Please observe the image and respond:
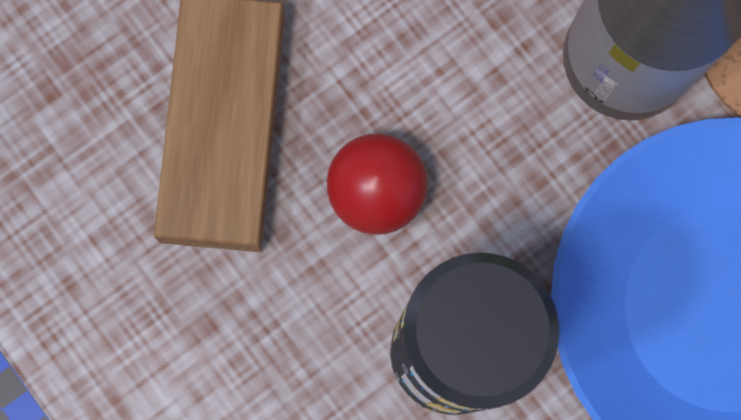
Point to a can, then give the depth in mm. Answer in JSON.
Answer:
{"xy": [474, 335], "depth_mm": 477}

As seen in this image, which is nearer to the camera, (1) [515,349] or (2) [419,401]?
(1) [515,349]

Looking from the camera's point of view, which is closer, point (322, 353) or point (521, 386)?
point (521, 386)

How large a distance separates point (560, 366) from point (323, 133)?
14.4 centimetres

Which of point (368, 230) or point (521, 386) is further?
point (368, 230)

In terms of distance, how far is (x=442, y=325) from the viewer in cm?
47.8

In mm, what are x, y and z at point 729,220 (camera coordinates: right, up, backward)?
(156, -5, -618)

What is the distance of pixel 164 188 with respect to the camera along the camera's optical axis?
0.595 metres

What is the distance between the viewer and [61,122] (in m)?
0.622

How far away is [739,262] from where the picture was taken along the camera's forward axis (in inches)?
24.21

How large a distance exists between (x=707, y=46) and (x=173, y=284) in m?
0.245

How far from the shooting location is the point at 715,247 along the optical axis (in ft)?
2.020

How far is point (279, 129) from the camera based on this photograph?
62.4cm

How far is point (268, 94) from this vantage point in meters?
0.602

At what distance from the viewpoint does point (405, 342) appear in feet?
1.575

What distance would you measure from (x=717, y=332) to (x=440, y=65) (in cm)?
16.7

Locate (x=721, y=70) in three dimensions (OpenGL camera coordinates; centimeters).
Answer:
(15.5, 6.2, -62.8)

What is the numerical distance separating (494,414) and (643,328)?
0.243 feet
